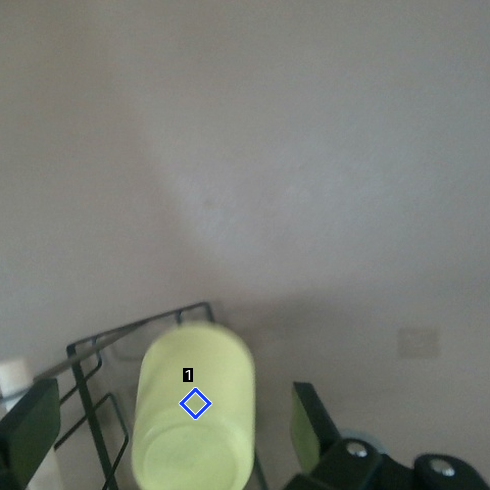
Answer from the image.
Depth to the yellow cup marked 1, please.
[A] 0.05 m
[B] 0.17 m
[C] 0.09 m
B
